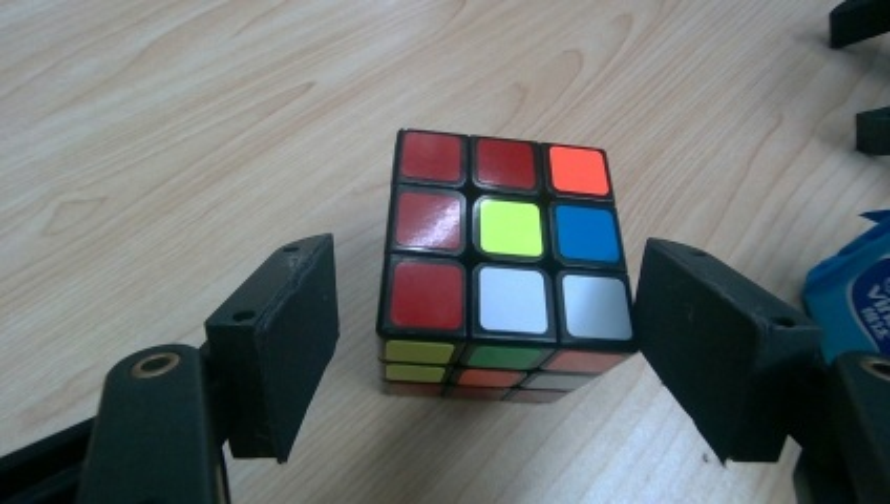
**Tell me the distance from the camera to the scrambled puzzle cube.
Options: 96 mm | 140 mm**
96 mm

**Set the gripper width for the scrambled puzzle cube: how wide is it?
Options: 14 mm | 53 mm | 22 mm | 34 mm**
53 mm

